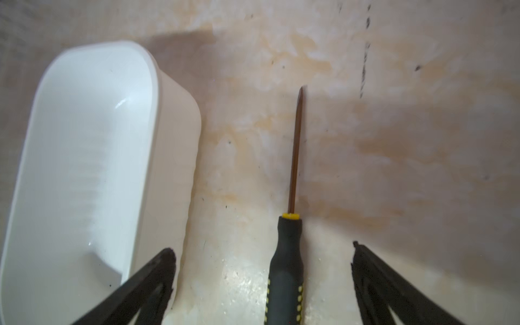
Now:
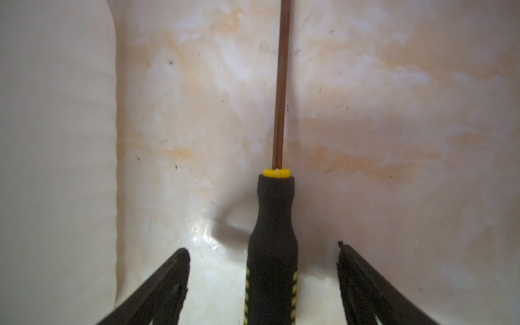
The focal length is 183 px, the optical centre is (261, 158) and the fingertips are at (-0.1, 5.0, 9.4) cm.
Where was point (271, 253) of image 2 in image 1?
[284, 272]
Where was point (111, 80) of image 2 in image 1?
[195, 152]
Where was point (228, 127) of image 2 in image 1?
[261, 183]
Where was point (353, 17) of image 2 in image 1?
[339, 123]
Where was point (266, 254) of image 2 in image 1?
[281, 272]
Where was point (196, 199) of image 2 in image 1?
[236, 230]
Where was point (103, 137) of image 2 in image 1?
[186, 185]
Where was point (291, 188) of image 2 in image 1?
[300, 227]
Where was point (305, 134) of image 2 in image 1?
[310, 192]
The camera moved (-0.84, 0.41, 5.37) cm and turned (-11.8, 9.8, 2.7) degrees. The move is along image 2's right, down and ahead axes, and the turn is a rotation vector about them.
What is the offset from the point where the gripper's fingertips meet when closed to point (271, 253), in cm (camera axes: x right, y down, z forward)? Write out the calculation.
Same point in image 1: (284, 272)
Lens distortion: small, but non-square pixels can throw off triangulation
Depth by eye ≈ 8.3 cm
Right of the camera ≈ 0.4 cm
Down from the camera ≈ 4.0 cm
From the fingertips = (right, down, depth) - fingertips = (0.4, 4.0, 8.3) - (-0.1, 5.0, 9.4) = (0.5, -1.0, -1.1) cm
Would the fingertips close on that exact spot? maybe
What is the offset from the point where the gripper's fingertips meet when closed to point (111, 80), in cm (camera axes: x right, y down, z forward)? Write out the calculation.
Same point in image 1: (195, 152)
Lens distortion: small
With the camera's turn undone = (195, 152) rotated by (11.8, -9.8, -2.7) degrees = (153, 116)
Shift in x = 153 - 111 = 42 px
Pixels from centre = 153 - 261 = -108 px
Depth = (focal length * move right - pixels from centre * move ahead) / shift = (183 * (-0.84) - (-108) * 5.37) / 42 = (-153.72 - (-579.96)) / 42 = 426.24 / 42 = 10.1 cm
Right of the camera ≈ -8.3 cm
Down from the camera ≈ -4.1 cm
From the fingertips = (right, down, depth) - fingertips = (-8.3, -4.1, 10.1) - (-0.1, 5.0, 9.4) = (-8.2, -9.1, 0.7) cm
Would the fingertips close on that exact spot? no
